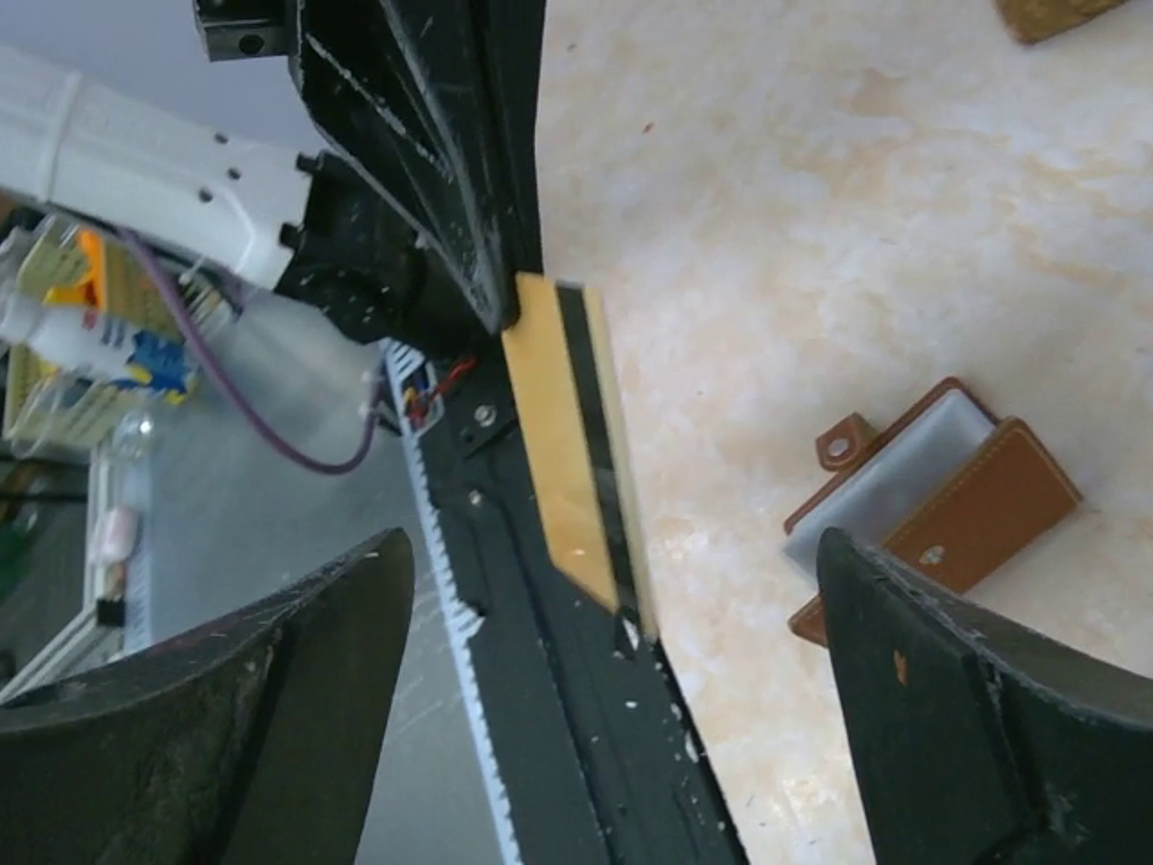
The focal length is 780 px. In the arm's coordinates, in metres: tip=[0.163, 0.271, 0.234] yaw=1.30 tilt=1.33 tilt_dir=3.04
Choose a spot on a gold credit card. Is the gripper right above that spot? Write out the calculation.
Gold credit card: pixel (559, 334)
Where the gripper would land: (919, 667)
Gap right in the picture ≈ -0.017 m
Gap up in the picture ≈ 0.052 m
Picture right, in the arm's axes = (cos(yaw), sin(yaw)) = (cos(1.30), sin(1.30)) = (0.267, 0.964)
Picture up, in the arm's axes = (-sin(yaw), cos(yaw)) = (-0.964, 0.267)
Move = gap right × picture right + gap up × picture up = -0.017 × (0.267, 0.964) + 0.052 × (-0.964, 0.267) = (-0.055, -0.003) m
New position = tip + move = (0.163, 0.271) + (-0.055, -0.003) = (0.108, 0.268) m
Length of the move = √((-0.055)² + (-0.003)²) = 0.055 m
Lined up (within 0.02 m)? 0.055 ≥ 0.02, so no
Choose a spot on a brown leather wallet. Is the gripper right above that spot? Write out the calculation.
Brown leather wallet: pixel (1004, 496)
Where the gripper would land: (919, 667)
Gap right in the picture ≈ 0.048 m
Gap up in the picture ≈ 0.056 m
Picture right, in the arm's axes = (cos(yaw), sin(yaw)) = (cos(1.30), sin(1.30)) = (0.267, 0.964)
Picture up, in the arm's axes = (-sin(yaw), cos(yaw)) = (-0.964, 0.267)
Move = gap right × picture right + gap up × picture up = 0.048 × (0.267, 0.964) + 0.056 × (-0.964, 0.267) = (-0.041, 0.061) m
New position = tip + move = (0.163, 0.271) + (-0.041, 0.061) = (0.122, 0.332) m
Length of the move = √((-0.041)² + 0.061²) = 0.073 m
Lined up (within 0.02 m)? 0.073 ≥ 0.02, so no
